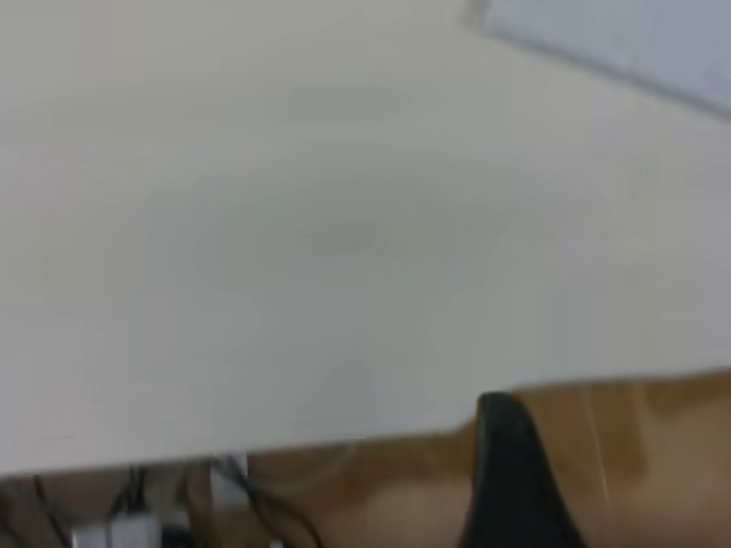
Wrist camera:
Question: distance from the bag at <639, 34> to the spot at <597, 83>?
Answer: 0.044 m

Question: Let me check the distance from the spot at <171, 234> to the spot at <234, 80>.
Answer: 0.125 m

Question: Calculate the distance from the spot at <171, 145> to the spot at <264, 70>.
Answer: 0.088 m

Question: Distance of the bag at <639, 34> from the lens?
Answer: 0.491 m

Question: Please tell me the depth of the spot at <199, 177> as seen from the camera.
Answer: 0.487 m

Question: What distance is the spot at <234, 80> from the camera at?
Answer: 0.509 m

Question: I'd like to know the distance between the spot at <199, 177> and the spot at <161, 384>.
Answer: 0.145 m

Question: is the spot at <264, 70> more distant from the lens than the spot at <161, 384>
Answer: Yes

